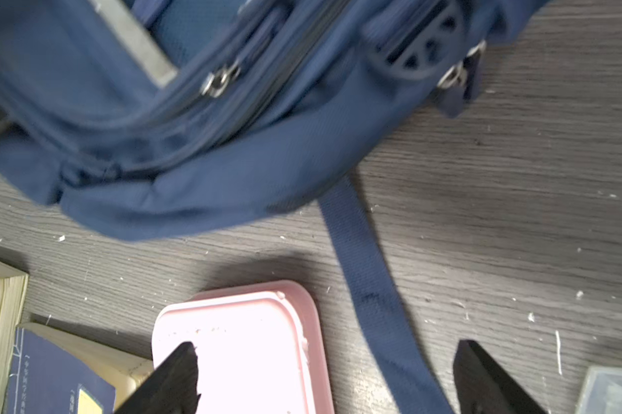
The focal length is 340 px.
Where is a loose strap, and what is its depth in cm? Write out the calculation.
Location: (369, 278)
Edges: (365, 339), (410, 319)
Size in pixels = sqrt((410 - 365)**2 + (339 - 319)**2) = 49 px
Physical size ~ 2.5 cm
Depth = focal length * physical size / size in pixels = 340 * 2.5 / 49 = 17.3 cm
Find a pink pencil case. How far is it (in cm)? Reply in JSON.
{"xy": [244, 372], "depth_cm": 15.8}
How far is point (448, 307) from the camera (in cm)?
15.9
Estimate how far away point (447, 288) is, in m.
0.16
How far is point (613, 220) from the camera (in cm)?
14.0
